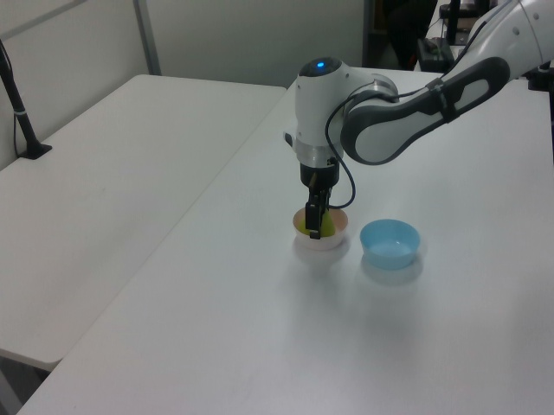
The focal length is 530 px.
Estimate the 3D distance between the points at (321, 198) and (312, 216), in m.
0.040
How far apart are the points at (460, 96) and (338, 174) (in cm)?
28.3
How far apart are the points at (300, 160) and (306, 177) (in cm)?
3.9
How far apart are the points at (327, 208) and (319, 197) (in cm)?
12.0
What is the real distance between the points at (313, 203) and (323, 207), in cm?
3.9
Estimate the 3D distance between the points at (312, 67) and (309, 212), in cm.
26.5
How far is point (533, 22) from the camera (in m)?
0.744
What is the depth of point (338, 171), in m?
0.977
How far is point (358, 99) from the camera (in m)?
0.836
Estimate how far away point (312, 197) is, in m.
0.991
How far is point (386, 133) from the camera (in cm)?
78.8
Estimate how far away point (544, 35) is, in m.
0.746
